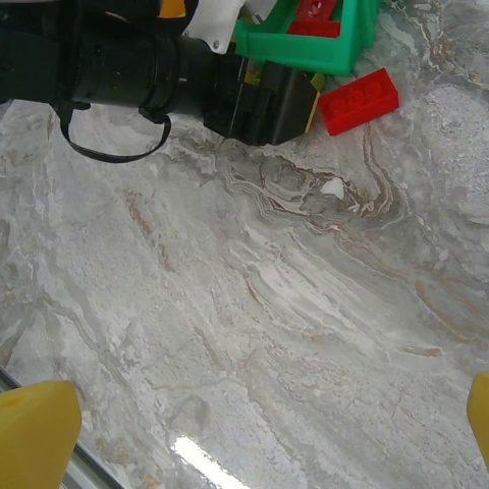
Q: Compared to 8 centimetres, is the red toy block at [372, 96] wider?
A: Nope
